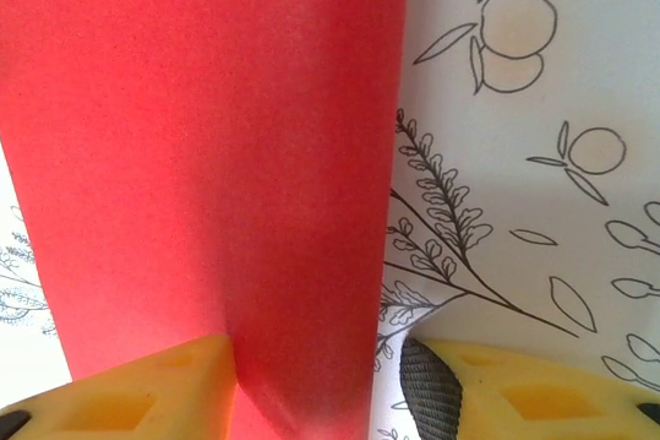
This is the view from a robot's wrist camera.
| fingertips → the paper at (551, 229) (inches) | 2 |
| claw alignment to the red sheet at (187, 37) (inches) | 1 left / 2 up |
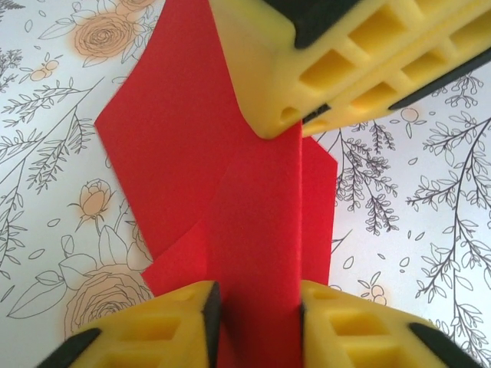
| fingertips → the red paper at (173, 141) (inches) | 3 |
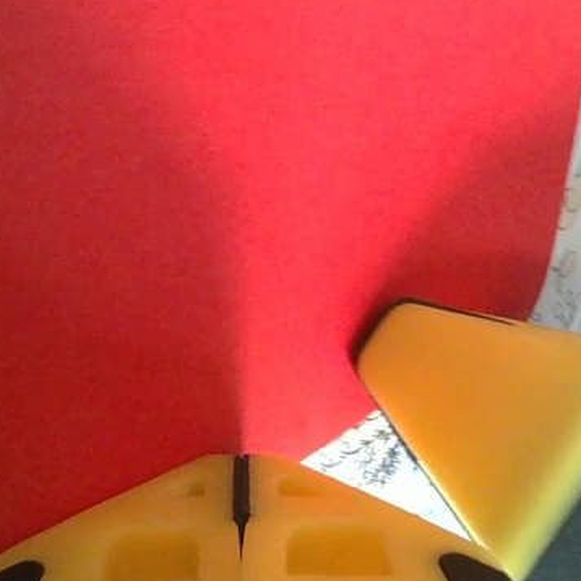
| fingertips → the red sheet at (83, 148) (inches) | 2 |
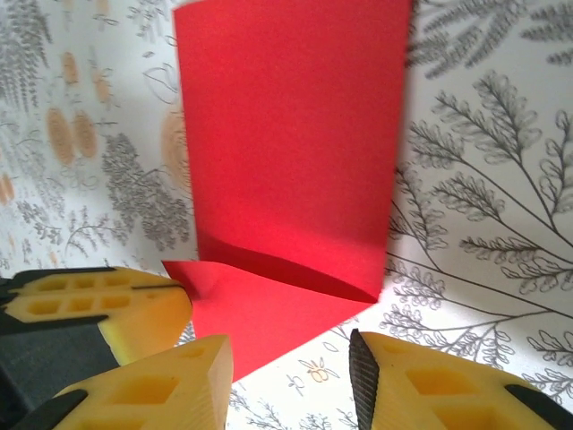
| fingertips → the red paper at (291, 82) (inches) | 3 |
